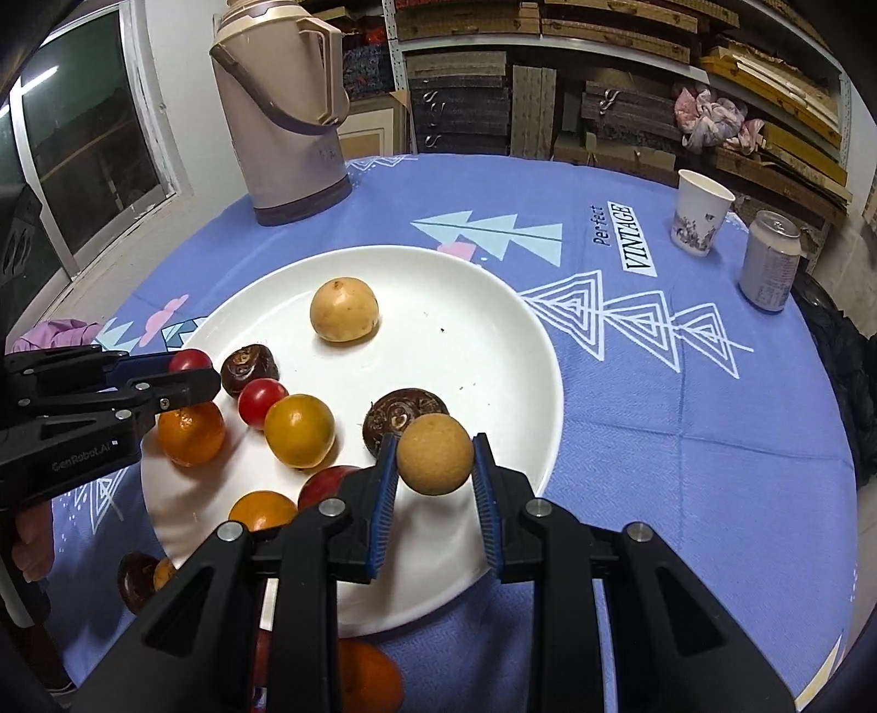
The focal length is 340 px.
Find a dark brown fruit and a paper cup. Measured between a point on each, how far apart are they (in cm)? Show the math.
Dark brown fruit: at (391, 414), depth ≈ 15.8 cm
Paper cup: at (701, 201), depth ≈ 23.5 cm
Gap across the image ≈ 35.3 cm
Depth gap = 23.5 - 15.8 = 7.7 cm
Distance = √(gap across the image² + depth gap²) = √(35.3² + 7.7²) = 36.1 cm
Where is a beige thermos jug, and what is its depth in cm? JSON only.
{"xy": [296, 90], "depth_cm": 29.3}
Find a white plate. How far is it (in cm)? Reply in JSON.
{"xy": [458, 335], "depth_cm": 21.8}
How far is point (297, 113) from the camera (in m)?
0.313
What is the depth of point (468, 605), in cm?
12.2
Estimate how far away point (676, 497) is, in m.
0.137
